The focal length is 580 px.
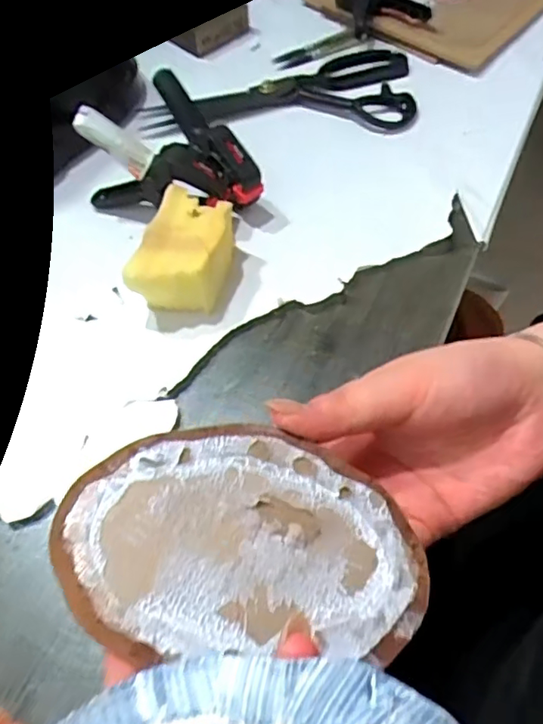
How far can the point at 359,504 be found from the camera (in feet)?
0.71

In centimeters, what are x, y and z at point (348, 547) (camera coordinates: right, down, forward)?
(2.8, 6.7, 20.9)

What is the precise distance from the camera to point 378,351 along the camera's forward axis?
0.39 m

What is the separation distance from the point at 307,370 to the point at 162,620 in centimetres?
21.6

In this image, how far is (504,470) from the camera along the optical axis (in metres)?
0.25

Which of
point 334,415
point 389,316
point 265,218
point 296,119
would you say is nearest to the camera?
point 334,415

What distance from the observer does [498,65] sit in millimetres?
527

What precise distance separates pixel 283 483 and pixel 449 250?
0.898ft

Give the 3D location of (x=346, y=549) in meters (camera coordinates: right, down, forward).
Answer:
(0.027, 0.067, 0.208)

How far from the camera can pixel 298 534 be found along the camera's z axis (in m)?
0.20

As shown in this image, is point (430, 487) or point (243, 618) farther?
point (430, 487)

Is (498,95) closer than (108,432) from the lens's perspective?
No

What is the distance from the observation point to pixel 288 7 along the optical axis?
0.64 meters

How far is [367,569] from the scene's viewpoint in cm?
20.6

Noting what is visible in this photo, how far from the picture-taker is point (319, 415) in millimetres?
226

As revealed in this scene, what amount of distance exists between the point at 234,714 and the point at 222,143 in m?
0.36

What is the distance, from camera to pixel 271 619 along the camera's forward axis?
190 mm

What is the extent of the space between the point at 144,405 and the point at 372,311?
6.57 inches

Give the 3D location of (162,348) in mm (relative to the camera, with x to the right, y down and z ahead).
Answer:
(-71, -9, 380)

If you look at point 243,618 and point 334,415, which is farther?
point 334,415

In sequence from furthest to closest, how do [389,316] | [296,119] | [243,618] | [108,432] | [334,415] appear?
[296,119] → [389,316] → [108,432] → [334,415] → [243,618]

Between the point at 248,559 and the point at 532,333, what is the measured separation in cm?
18.0

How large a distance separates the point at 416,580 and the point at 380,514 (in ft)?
0.09
